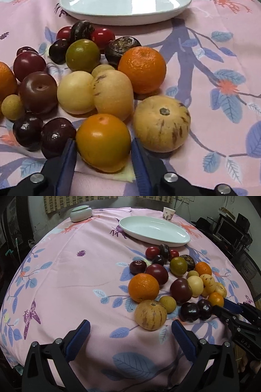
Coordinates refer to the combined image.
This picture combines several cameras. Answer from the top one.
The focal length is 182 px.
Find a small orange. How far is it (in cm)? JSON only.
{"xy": [104, 141], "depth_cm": 10.9}
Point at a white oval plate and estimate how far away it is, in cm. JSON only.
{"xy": [125, 21], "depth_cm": 23.7}
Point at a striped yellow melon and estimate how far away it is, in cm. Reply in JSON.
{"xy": [162, 123], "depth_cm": 11.9}
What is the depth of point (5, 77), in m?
0.18
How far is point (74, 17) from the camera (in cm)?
27.2
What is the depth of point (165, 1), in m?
0.32
